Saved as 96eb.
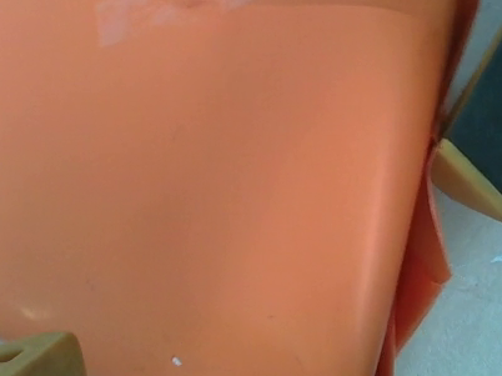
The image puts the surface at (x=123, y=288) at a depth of 151 millimeters.
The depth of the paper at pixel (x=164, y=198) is 152 millimeters.
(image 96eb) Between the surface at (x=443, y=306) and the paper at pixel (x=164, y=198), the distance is 119 millimeters.
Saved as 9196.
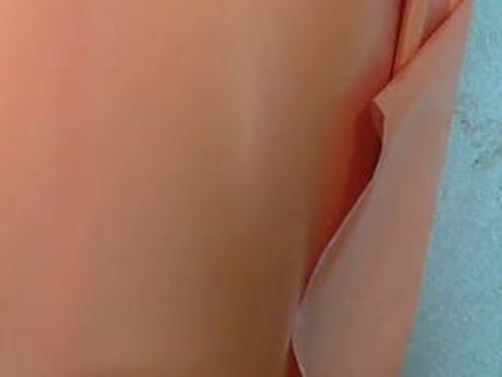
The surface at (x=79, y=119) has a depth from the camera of 86 millimeters.
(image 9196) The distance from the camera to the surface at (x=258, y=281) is 77 millimeters.
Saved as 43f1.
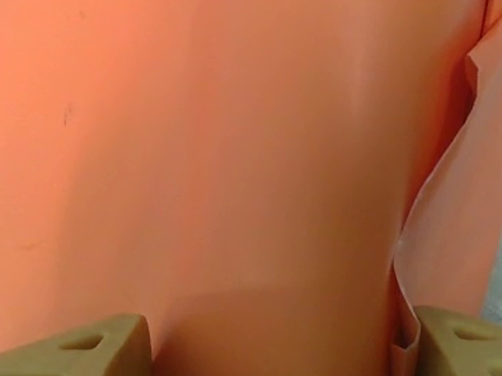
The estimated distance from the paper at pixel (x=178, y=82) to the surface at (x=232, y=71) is 16 millimeters.
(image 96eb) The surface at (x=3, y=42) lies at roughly 183 millimeters from the camera.
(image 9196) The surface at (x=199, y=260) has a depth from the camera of 77 millimeters.
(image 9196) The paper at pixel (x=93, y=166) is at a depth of 83 millimeters.
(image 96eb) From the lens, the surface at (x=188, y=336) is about 141 millimeters away.
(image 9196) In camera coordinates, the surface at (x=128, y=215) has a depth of 80 millimeters.
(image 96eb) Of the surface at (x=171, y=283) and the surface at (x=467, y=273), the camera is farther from the surface at (x=467, y=273).
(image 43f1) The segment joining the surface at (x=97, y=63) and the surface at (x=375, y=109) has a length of 59 millimeters.
